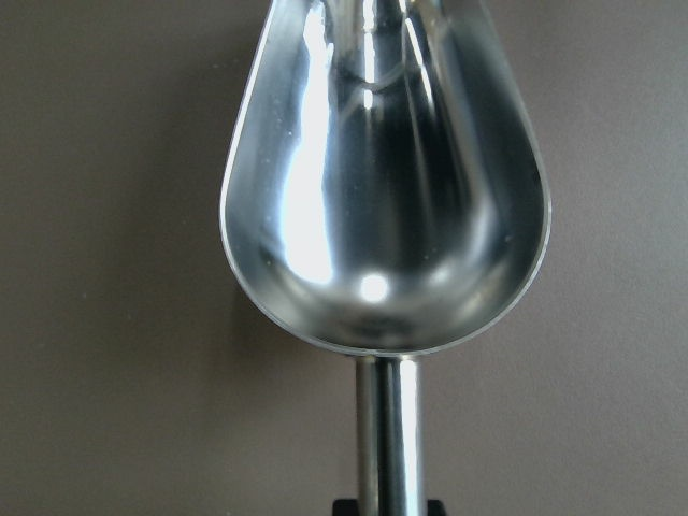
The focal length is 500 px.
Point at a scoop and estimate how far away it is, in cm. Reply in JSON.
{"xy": [385, 201], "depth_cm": 15.4}
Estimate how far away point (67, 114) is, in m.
0.197
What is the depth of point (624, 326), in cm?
18.8
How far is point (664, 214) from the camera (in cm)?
19.4
